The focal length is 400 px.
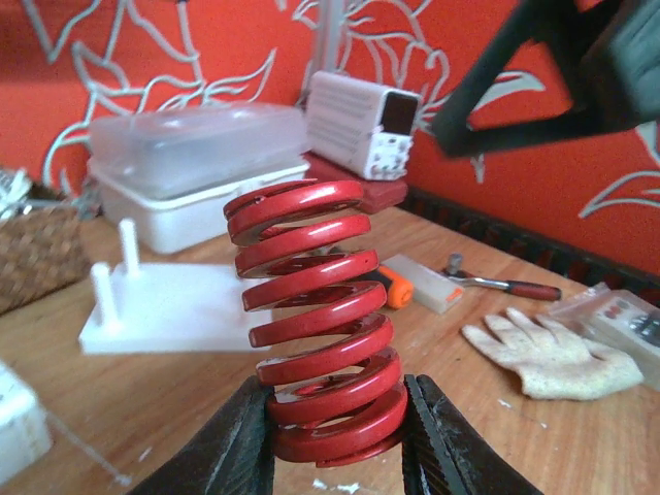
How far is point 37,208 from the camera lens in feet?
1.141

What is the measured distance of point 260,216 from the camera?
8.0 centimetres

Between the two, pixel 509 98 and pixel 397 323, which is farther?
pixel 509 98

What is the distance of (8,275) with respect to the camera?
0.339 metres

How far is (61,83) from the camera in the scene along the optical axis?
1.587 feet

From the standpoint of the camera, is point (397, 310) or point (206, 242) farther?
point (206, 242)

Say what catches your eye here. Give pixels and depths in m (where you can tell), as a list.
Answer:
- large spring (316, 309)
- table (537, 443): 0.318 m

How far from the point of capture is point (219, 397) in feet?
1.036

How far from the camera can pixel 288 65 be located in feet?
2.431

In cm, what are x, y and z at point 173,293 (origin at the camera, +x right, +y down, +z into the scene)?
(-16.1, 4.0, 39.5)

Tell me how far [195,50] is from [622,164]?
2.099 ft

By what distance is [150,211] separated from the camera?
1.447 ft

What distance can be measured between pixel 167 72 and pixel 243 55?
0.461 ft

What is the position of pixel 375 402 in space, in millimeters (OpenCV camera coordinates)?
(8, 31, 82)

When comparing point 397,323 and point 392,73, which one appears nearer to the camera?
point 397,323

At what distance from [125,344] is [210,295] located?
90 millimetres

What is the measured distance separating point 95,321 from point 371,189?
438 millimetres

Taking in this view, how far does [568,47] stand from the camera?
140mm
